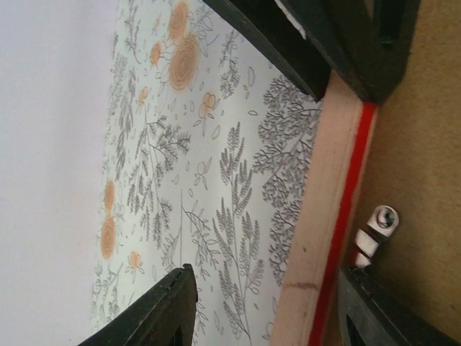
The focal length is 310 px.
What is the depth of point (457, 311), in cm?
7.7
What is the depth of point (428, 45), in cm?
9.0
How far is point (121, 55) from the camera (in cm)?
32.7
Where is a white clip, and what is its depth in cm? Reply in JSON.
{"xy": [377, 227], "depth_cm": 9.4}
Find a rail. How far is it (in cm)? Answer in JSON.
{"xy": [321, 209], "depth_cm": 9.9}
